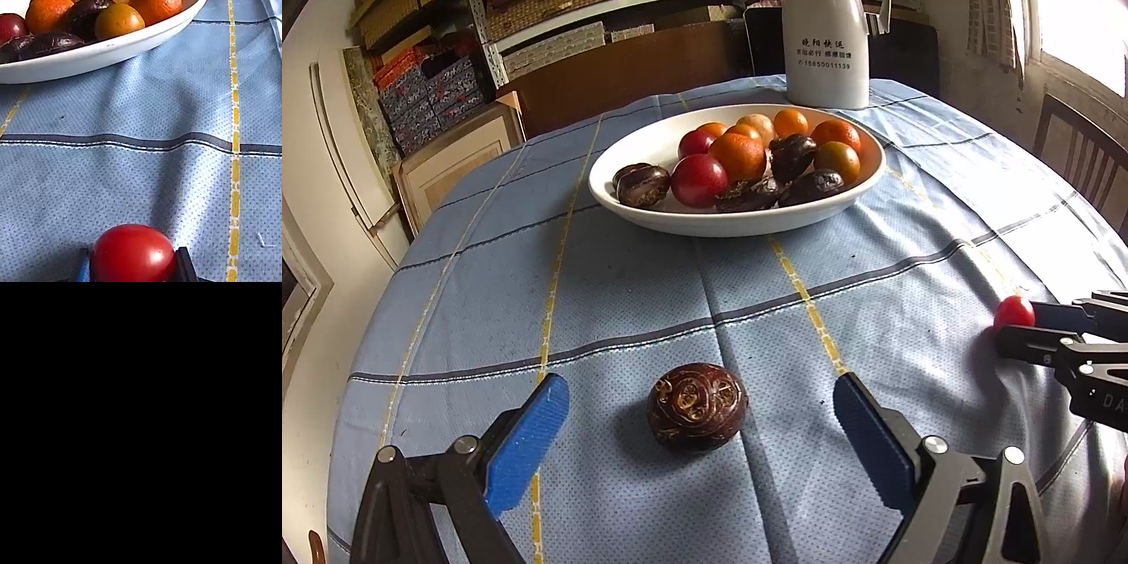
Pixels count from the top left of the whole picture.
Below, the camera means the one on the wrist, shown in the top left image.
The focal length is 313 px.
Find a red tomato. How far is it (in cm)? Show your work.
Pixel: (132, 260)
Edges: (90, 260), (175, 260)
Apparent size = 175 - 90 = 85 px
Real size: about 3.2 cm
Distance = focal length * real size / apparent size = 313 * 3.2 / 85 = 11.8 cm
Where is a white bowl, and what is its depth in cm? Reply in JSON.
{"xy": [77, 64], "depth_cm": 19.2}
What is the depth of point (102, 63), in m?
0.203
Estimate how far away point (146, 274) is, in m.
0.108
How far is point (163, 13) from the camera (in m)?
0.213
